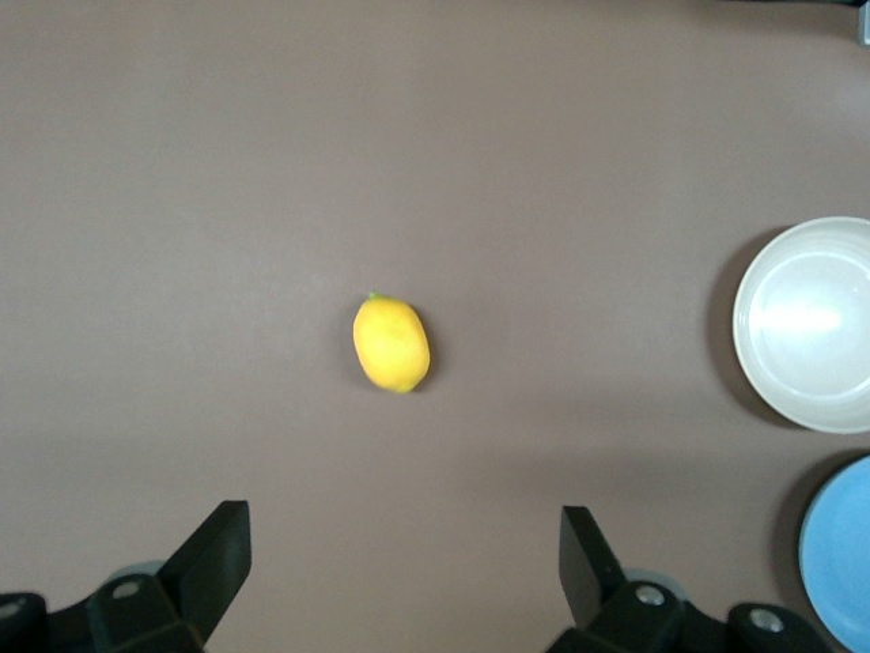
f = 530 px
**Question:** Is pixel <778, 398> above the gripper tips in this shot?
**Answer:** Yes.

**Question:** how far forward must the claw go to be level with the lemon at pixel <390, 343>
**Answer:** Approx. 0.273 m.

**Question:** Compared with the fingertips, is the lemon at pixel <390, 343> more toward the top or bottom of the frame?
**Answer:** Top.

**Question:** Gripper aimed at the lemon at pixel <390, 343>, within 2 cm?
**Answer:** No.

